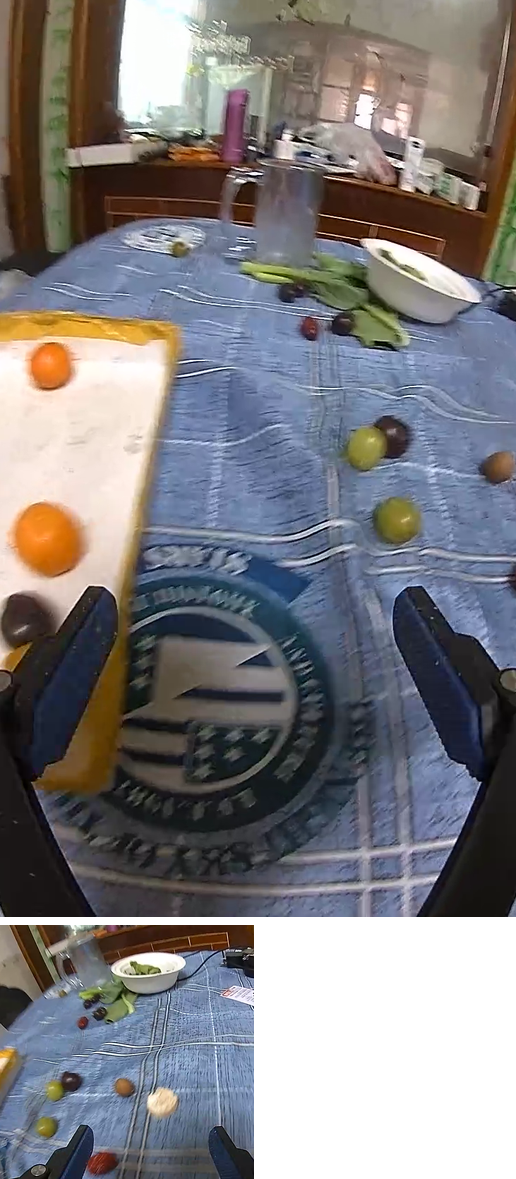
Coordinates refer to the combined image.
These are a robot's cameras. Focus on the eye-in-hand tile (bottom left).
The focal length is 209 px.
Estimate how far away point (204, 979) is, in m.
0.40
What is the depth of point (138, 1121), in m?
0.21
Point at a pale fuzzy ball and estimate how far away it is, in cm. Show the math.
Location: (162, 1101)
Endpoints: (149, 1113), (175, 1092)
Size in the image = √((175 - 149)² + (1113 - 1092)²) = 33 px
Physical size ≈ 3.3 cm
Depth = focal length × physical size / size in the image = 209 × 3.3 / 33 = 20.9 cm
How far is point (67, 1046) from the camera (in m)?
0.34
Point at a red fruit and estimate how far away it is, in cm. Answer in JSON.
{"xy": [102, 1163], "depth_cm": 17.1}
